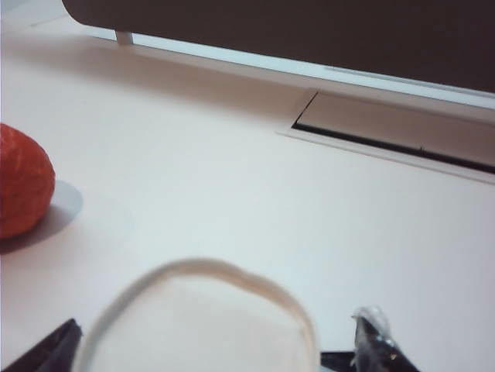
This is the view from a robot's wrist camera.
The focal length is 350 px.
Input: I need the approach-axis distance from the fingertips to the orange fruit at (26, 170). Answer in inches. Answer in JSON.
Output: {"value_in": 4.6}
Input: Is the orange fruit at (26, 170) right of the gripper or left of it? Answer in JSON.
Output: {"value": "left"}
